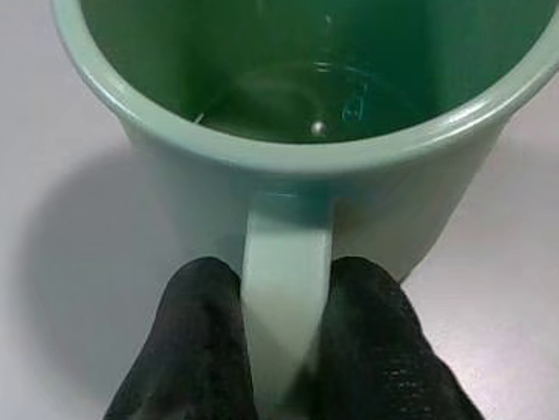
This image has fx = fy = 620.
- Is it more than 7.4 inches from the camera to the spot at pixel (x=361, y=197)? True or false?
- false
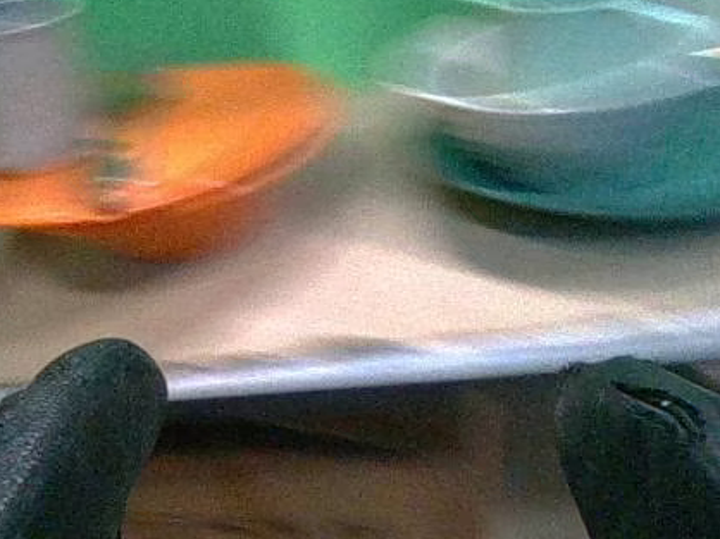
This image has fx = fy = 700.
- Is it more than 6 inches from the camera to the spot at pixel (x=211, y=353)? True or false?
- true
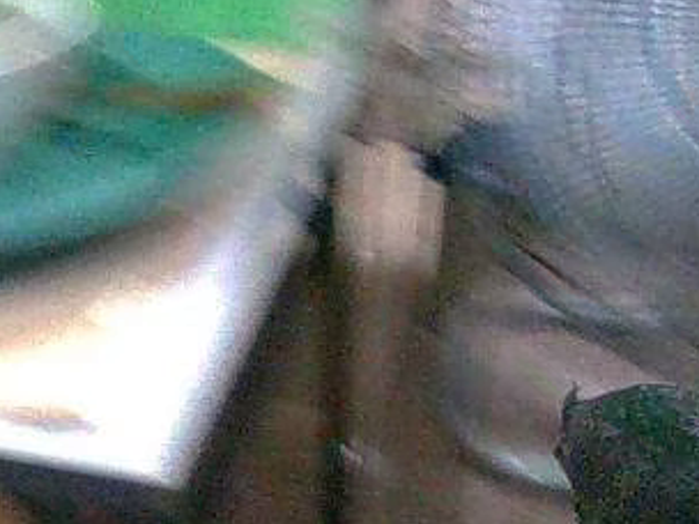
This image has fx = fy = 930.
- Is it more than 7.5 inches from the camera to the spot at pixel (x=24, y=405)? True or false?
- true
